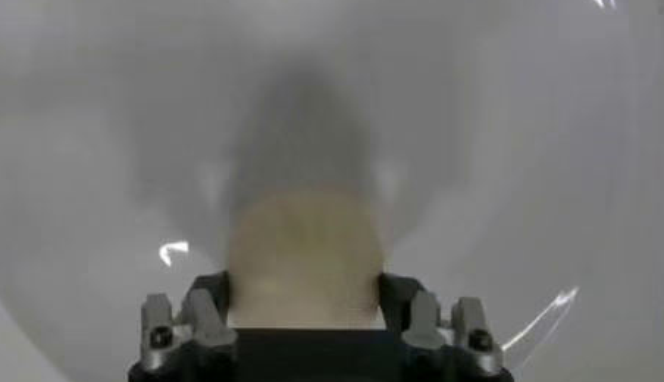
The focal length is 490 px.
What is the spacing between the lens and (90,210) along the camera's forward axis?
0.226m

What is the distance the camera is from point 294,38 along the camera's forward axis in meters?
0.236

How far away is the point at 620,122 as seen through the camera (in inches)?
10.43

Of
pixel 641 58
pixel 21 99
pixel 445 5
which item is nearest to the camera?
pixel 21 99

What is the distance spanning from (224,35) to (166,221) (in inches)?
3.75

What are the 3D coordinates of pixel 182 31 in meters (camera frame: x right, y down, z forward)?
(-0.072, -0.077, 0.226)

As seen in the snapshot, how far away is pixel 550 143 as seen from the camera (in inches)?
10.31

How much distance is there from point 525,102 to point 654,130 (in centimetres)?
8.0

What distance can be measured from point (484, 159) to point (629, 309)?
12.2 centimetres

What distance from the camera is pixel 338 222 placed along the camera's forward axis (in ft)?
0.773

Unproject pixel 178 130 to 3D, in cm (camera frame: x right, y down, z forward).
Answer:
(-7.5, -3.0, 23.1)

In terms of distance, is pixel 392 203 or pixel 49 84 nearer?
pixel 49 84

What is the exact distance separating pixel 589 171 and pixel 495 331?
96 millimetres

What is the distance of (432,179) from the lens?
25.7 cm

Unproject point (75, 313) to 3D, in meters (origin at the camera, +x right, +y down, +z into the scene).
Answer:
(-0.124, 0.059, 0.225)

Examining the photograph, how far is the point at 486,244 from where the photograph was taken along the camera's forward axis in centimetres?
26.4

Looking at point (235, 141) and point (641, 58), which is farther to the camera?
point (641, 58)

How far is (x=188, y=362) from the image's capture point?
0.484 ft

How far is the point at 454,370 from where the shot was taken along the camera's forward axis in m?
0.157

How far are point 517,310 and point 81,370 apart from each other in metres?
0.223

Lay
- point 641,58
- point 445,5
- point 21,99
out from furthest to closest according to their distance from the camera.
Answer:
1. point 641,58
2. point 445,5
3. point 21,99

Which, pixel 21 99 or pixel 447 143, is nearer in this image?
pixel 21 99

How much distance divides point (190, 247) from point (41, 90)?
10.2cm
